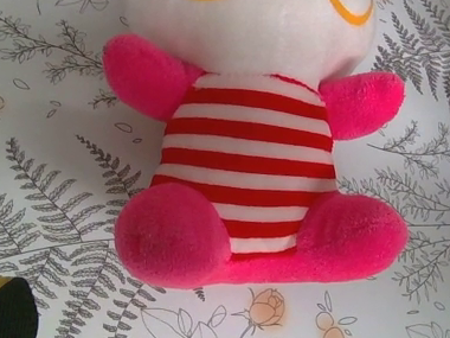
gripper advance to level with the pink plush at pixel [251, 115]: 9.5 centimeters
